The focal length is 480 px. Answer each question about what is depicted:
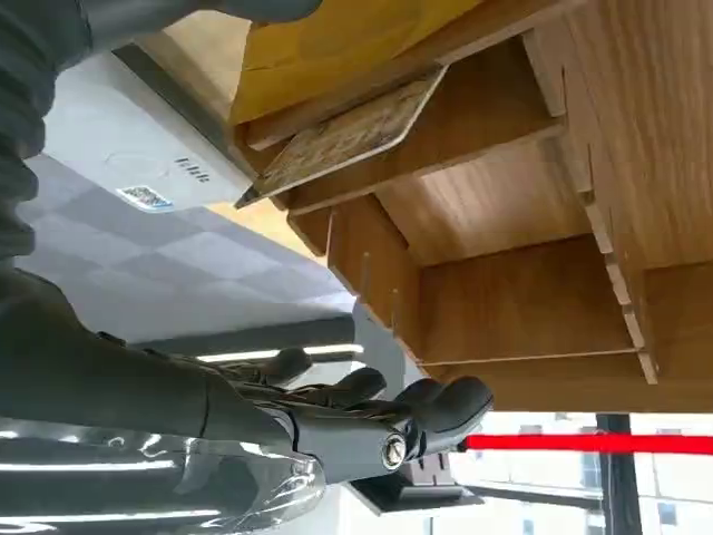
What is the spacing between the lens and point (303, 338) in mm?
3635

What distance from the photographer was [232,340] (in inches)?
158.24

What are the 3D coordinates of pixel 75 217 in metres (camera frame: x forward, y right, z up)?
(2.200, -1.285, 0.226)

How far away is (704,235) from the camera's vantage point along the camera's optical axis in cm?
18.8

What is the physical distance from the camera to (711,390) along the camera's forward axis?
0.18m

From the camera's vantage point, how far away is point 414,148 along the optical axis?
0.15m

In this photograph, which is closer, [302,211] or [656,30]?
[656,30]

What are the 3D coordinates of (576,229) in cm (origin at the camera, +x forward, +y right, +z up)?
(20.5, 9.4, 1.6)

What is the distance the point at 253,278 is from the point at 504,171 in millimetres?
2750

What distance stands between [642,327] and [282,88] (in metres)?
0.15

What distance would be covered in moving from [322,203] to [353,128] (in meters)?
0.05

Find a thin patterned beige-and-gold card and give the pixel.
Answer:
(345, 135)

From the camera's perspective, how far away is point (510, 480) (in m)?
3.50

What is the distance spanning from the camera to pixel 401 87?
5.11 inches

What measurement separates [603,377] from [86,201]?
7.350ft

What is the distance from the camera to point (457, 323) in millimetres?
228

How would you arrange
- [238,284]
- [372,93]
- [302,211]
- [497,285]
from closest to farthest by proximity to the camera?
1. [372,93]
2. [302,211]
3. [497,285]
4. [238,284]

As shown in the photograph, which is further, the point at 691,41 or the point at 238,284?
the point at 238,284
